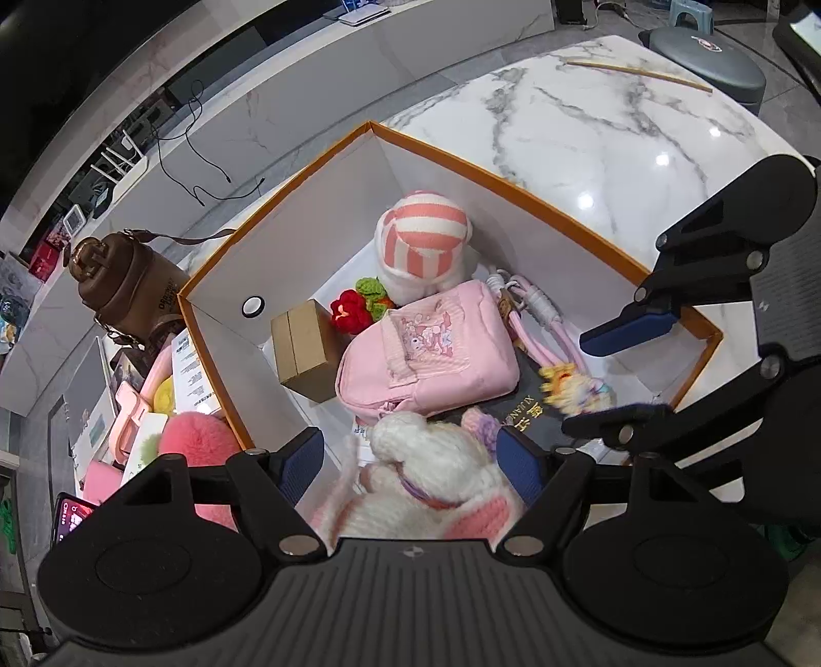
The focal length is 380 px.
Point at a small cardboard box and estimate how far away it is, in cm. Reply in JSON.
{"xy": [309, 348], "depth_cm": 26.9}
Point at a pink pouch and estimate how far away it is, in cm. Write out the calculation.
Location: (440, 353)
Endpoints: (337, 394), (506, 330)
Apparent span = sqrt((506 - 337)^2 + (394 - 330)^2) = 181 px
Actual span ≈ 11.8 cm
Depth = focal length * actual span / apparent span = 380 * 11.8 / 181 = 24.8 cm
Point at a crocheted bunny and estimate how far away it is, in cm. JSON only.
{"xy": [434, 485], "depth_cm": 16.8}
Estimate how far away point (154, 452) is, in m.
0.28
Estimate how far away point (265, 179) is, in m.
1.21
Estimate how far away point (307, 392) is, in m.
0.29
